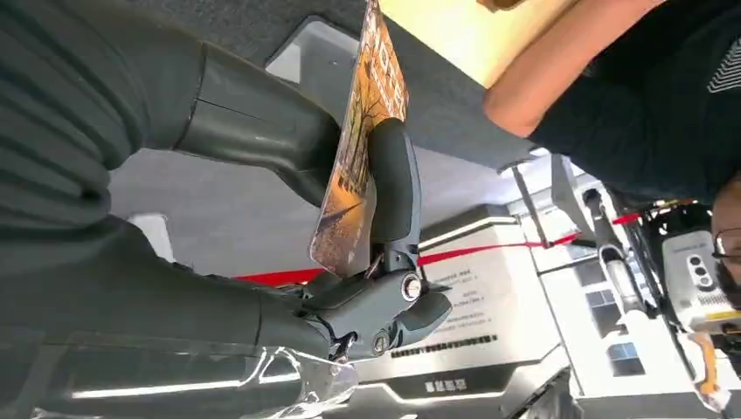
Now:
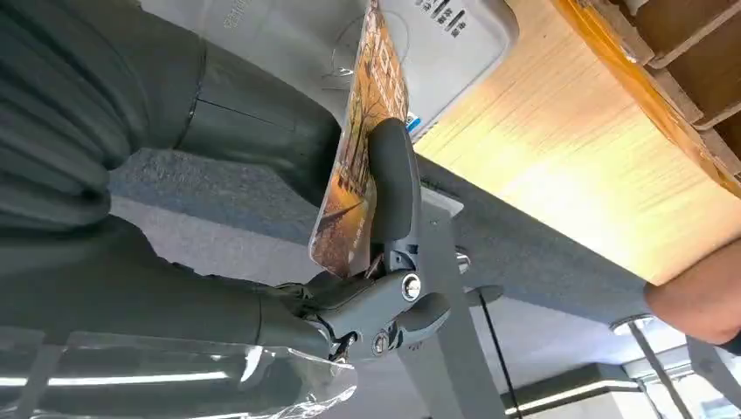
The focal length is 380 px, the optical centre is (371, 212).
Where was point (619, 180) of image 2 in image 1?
out of view
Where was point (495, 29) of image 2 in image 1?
out of view
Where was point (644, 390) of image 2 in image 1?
[519, 224]
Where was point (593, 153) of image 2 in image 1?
out of view
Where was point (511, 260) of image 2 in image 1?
[414, 107]
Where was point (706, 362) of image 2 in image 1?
[562, 194]
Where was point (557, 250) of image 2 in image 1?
[455, 98]
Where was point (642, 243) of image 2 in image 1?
[467, 38]
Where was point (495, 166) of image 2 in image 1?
out of view
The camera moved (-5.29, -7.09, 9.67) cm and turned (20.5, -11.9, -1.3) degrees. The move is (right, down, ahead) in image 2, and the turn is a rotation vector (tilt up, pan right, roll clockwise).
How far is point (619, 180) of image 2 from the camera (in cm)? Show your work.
Same point in image 1: out of view, so can't triangulate
Estimated depth ≈ 28.7 cm
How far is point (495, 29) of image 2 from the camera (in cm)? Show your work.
Same point in image 1: out of view, so can't triangulate
Estimated depth ≈ 14.4 cm
